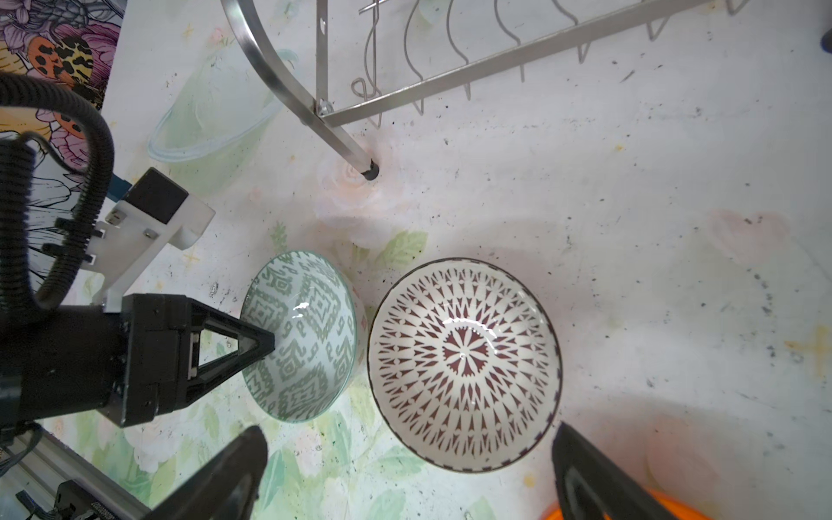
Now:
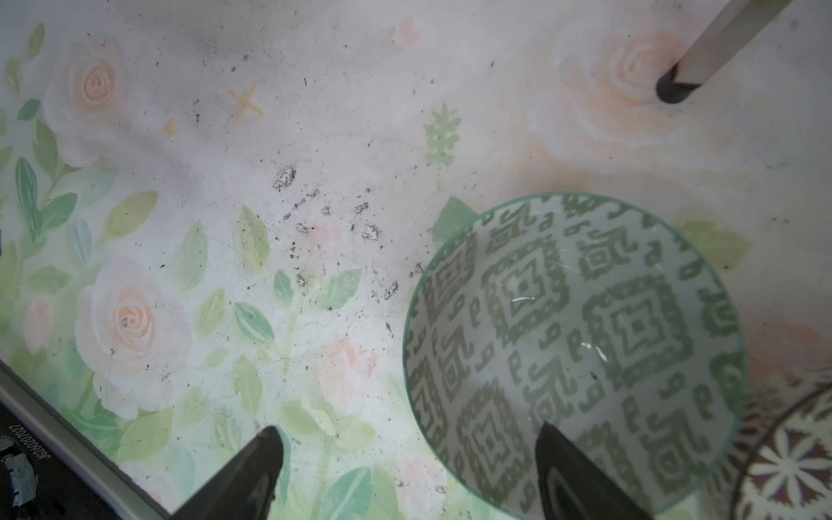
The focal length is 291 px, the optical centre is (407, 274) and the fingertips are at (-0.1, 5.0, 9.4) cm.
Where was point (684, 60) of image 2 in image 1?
[371, 157]
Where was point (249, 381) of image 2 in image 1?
[212, 418]
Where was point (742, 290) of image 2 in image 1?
[432, 257]
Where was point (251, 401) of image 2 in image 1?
[214, 431]
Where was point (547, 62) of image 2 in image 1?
[316, 182]
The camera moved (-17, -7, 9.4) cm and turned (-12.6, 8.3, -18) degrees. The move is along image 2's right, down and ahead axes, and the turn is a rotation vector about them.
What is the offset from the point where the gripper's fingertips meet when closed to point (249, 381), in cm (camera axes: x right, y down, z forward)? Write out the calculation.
Match in image 1: (212, 418)
Lens distortion: small
Without the rotation = (212, 418) rotated by (12.6, -8.3, 18) degrees = (131, 283)
Disparity in x = 131 − 249 = -118 px
Pixels from centre = 131 − 407 = -276 px
Depth = (focal length × move right − pixels from centre × move ahead) ÷ disparity = (291 × (-17) − (-276) × 9.4) ÷ (-118) = (-4947 − (-2594.4)) ÷ (-118) = -2352.6 ÷ (-118) = 19.9 cm
Right of the camera ≈ -10.7 cm
Down from the camera ≈ 6.8 cm
From the fingertips = (right, down, depth) − fingertips = (-10.7, 6.8, 19.9) − (-0.1, 5.0, 9.4) = (-10.6, 1.8, 10.5) cm
Would the fingertips close on that exact spot? no
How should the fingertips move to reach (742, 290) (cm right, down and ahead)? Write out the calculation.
Match in image 1: (432, 257)
Lens distortion: small
Without the rotation = (432, 257) rotated by (12.6, -8.3, 18) degrees = (405, 194)
Disparity in x = 405 − 742 = -337 px
Pixels from centre = 405 − 407 = -2 px
Depth = (focal length × move right − pixels from centre × move ahead) ÷ disparity = (291 × (-17) − (-2) × 9.4) ÷ (-337) = (-4947 − (-18.8)) ÷ (-337) = -4928.2 ÷ (-337) = 14.6 cm
Right of the camera = (x − centre x) × depth ÷ focal length = (742 − 407) × 14.6 ÷ 291 = 16.8 cm
Down from the camera = (y − centre y) × depth ÷ focal length = (290 − 274) × 14.6 ÷ 291 = 0.8 cm
From the fingertips = (right, down, depth) − fingertips = (16.8, 0.8, 14.6) − (-0.1, 5.0, 9.4) = (16.9, -4.2, 5.2) cm
Would the fingertips close on that exact spot? no
